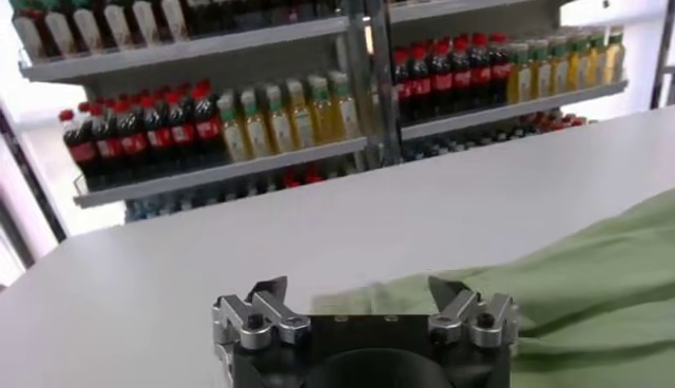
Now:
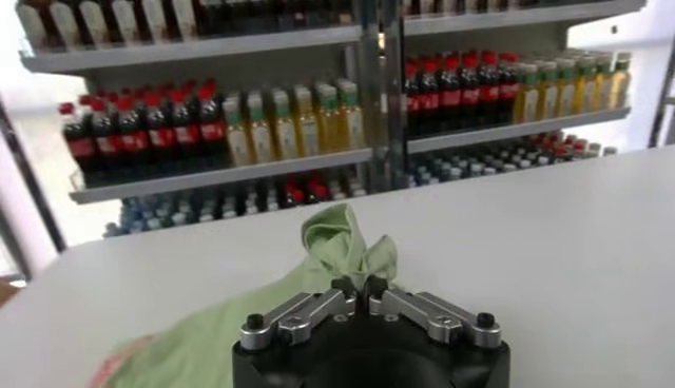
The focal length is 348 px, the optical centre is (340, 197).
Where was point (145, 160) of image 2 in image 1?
[144, 161]
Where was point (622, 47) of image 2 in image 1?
[616, 22]
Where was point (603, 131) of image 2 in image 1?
[602, 106]
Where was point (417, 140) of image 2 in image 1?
[411, 126]
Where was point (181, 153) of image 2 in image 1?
[179, 152]
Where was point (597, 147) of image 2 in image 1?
[596, 122]
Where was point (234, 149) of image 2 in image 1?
[231, 145]
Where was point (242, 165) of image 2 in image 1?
[239, 160]
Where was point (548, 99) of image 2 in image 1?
[542, 77]
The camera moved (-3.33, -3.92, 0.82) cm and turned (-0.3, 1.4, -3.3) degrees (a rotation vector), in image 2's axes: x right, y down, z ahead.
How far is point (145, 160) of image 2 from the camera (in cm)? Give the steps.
Match in image 1: (144, 161)
Lens distortion: small
Without the rotation = (144, 161) rotated by (0.3, -1.4, 3.3) degrees = (135, 147)
Shift in y = 147 − 160 = -13 px
Pixels from centre = 147 − 197 = -50 px
Depth = (focal length × move down − pixels from centre × move ahead) / shift = (348 × (-3.92) − (-50) × 0.82) / (-13) = (-1364.16 − (-41)) / (-13) = -1323.16 / (-13) = 101.8 cm
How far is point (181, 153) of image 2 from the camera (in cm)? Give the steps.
Match in image 1: (179, 152)
Lens distortion: small
Without the rotation = (179, 152) rotated by (0.3, -1.4, 3.3) degrees = (171, 140)
Shift in y = 140 − 153 = -13 px
Pixels from centre = 140 − 197 = -57 px
Depth = (focal length × move down − pixels from centre × move ahead) / shift = (348 × (-3.92) − (-57) × 0.82) / (-13) = (-1364.16 − (-46.74)) / (-13) = -1317.42 / (-13) = 101.3 cm
